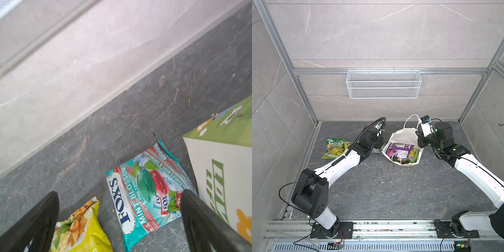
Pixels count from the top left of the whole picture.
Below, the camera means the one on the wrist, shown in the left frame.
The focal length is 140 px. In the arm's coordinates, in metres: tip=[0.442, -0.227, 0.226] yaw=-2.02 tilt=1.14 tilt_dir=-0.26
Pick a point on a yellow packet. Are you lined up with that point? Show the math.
Yellow packet: pixel (84, 229)
Going straight down, the gripper lands at: (160, 217)
Error right in the image ≈ -0.131 m
Error up in the image ≈ -0.013 m
Image right, in the arm's axes = (cos(yaw), sin(yaw)) = (cos(-2.02), sin(-2.02)) = (-0.434, -0.901)
Image up, in the arm's axes = (-sin(yaw), cos(yaw)) = (0.901, -0.434)
Move = error right × image right + error up × image up = -0.131 × (-0.434, -0.901) + (-0.013) × (0.901, -0.434) = (0.045, 0.124) m
Target = tip + move = (0.442, -0.227) + (0.045, 0.124) = (0.487, -0.103) m
Distance to move = √(0.045² + 0.124²) = 0.132 m
Lined up (within 0.02 m)? 0.132 ≥ 0.02, so no
